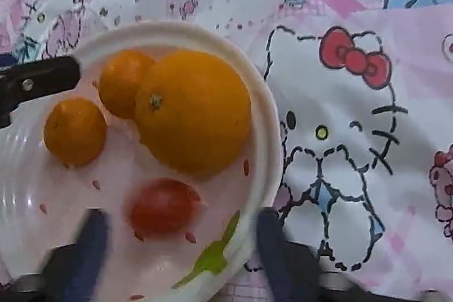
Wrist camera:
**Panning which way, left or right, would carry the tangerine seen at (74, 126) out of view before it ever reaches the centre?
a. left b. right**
b

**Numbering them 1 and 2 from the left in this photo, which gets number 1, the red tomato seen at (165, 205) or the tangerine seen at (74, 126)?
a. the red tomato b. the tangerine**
b

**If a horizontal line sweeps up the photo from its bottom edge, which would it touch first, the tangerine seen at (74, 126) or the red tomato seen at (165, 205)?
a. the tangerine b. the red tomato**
b

